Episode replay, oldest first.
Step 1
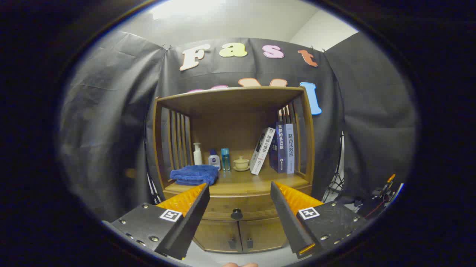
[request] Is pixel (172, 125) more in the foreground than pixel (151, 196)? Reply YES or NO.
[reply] YES
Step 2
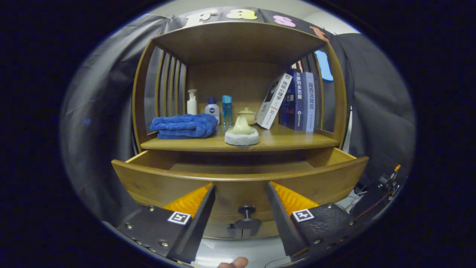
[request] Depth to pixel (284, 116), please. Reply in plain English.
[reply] Judging by eye, pixel (284, 116) is 49.9 cm from the camera.
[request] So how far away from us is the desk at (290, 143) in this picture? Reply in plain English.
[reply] Seen from the camera, the desk at (290, 143) lies at a depth of 26.4 cm.
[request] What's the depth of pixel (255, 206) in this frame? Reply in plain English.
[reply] From the viewpoint of this photo, pixel (255, 206) is 15.2 cm away.
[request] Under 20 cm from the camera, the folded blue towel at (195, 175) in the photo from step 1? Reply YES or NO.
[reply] NO
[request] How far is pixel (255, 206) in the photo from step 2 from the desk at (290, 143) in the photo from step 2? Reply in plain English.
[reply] The 3D distance between pixel (255, 206) in the photo from step 2 and the desk at (290, 143) in the photo from step 2 comes to 17.6 cm.
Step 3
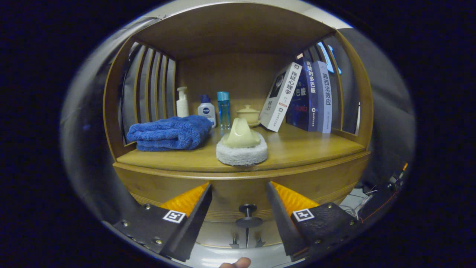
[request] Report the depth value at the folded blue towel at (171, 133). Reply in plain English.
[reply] Along the camera's viewing axis, the folded blue towel at (171, 133) is 19.2 cm out.
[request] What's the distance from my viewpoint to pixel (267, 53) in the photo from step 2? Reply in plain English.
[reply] Pixel (267, 53) in the photo from step 2 lies at roughly 38.6 cm from the camera.
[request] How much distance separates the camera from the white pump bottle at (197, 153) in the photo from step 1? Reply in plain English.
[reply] The range from the camera to the white pump bottle at (197, 153) in the photo from step 1 is 64.4 cm.
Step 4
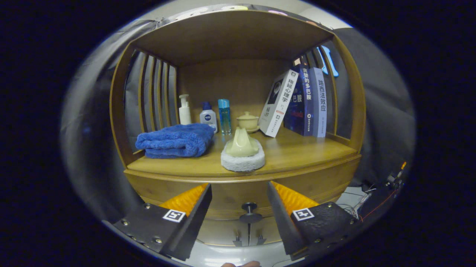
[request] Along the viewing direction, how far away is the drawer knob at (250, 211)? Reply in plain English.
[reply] The drawer knob at (250, 211) lies at roughly 16.7 cm from the camera.
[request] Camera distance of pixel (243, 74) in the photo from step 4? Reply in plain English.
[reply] In camera coordinates, pixel (243, 74) in the photo from step 4 has a depth of 45.8 cm.
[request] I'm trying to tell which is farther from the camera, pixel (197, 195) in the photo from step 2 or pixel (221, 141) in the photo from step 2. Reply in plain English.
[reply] Comparing pixel (221, 141) in the photo from step 2 and pixel (197, 195) in the photo from step 2, the more distant object is pixel (221, 141) in the photo from step 2.
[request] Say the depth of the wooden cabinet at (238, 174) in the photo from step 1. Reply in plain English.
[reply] The estimated depth of the wooden cabinet at (238, 174) in the photo from step 1 from the camera is 55.9 cm.
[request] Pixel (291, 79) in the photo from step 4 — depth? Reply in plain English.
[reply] From the lens, pixel (291, 79) in the photo from step 4 is about 30.5 cm away.
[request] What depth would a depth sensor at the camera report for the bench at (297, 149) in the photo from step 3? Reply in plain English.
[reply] The distance between the camera and the bench at (297, 149) in the photo from step 3 comes out to 19.7 cm.
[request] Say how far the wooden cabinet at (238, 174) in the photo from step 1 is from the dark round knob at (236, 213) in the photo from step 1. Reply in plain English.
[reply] The Euclidean distance from the wooden cabinet at (238, 174) in the photo from step 1 to the dark round knob at (236, 213) in the photo from step 1 measures 25.9 cm.
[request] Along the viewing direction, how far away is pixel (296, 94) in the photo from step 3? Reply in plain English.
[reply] The distance from the camera to pixel (296, 94) in the photo from step 3 is 35.2 cm.
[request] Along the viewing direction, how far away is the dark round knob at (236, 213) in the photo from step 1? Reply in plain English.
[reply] Relative to the camera, the dark round knob at (236, 213) in the photo from step 1 sits at a depth of 31.0 cm.
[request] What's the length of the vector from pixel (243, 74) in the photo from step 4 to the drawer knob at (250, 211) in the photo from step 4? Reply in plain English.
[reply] Pixel (243, 74) in the photo from step 4 and the drawer knob at (250, 211) in the photo from step 4 sit about 54.3 cm from each other.
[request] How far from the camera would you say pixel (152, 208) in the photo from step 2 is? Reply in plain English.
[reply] Pixel (152, 208) in the photo from step 2 has a depth from the camera of 6.2 cm.
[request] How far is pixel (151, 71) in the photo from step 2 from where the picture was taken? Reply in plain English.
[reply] The depth of pixel (151, 71) in the photo from step 2 is 49.8 cm.
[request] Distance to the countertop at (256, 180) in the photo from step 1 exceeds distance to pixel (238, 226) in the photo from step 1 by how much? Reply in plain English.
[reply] The depth of the countertop at (256, 180) in the photo from step 1 exceeds that of pixel (238, 226) in the photo from step 1 by 13.7 cm.
